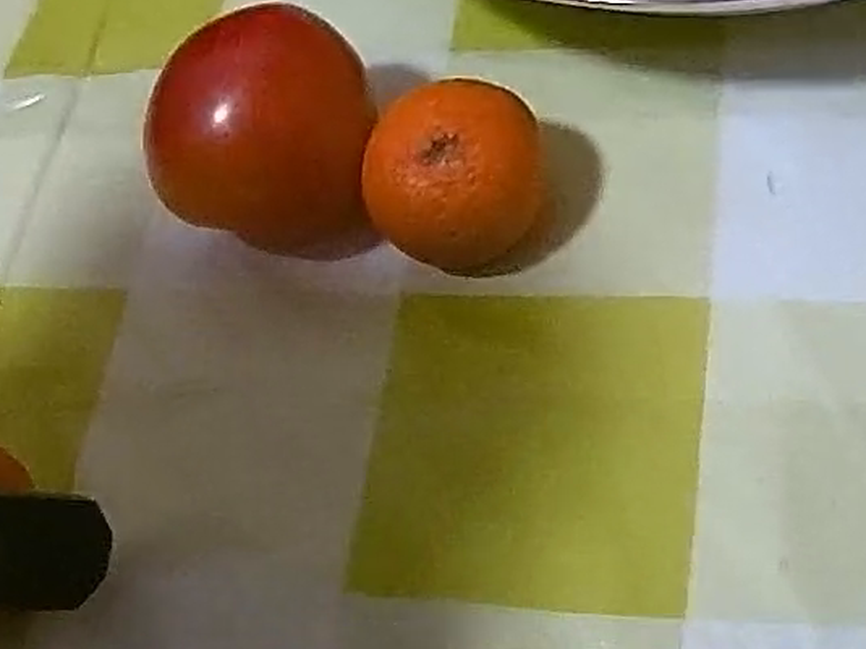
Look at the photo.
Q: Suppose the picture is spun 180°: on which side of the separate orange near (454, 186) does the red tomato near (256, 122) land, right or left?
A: Right
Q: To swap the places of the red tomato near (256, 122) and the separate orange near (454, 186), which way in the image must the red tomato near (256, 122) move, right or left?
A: Right
